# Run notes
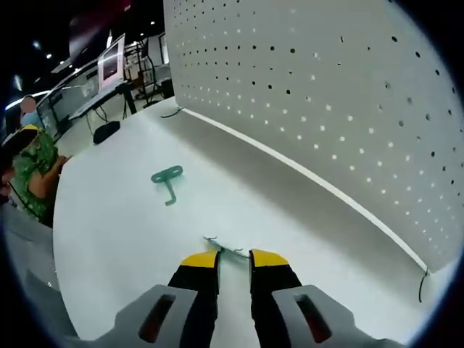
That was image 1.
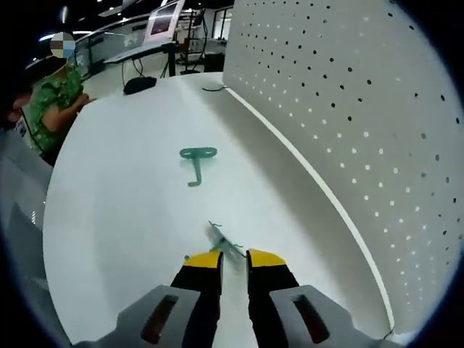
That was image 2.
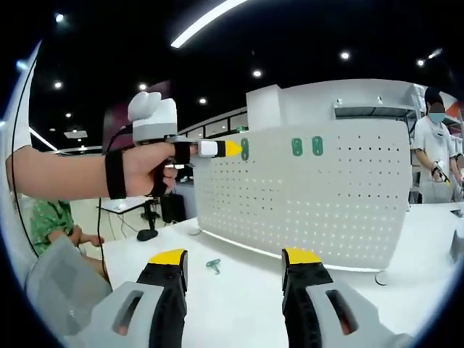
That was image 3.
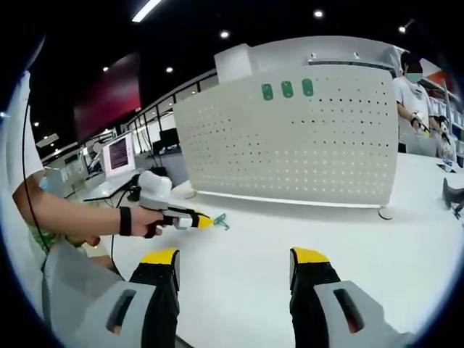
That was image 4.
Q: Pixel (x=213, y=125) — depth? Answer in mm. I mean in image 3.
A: 4469 mm
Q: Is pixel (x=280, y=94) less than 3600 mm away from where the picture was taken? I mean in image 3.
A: Yes
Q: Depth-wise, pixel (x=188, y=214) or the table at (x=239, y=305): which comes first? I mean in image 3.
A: The table at (x=239, y=305)
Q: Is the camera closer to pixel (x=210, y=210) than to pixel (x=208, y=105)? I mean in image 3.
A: Yes
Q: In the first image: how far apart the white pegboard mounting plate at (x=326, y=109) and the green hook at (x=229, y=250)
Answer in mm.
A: 173 mm
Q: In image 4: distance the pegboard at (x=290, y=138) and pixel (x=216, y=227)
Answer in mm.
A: 298 mm
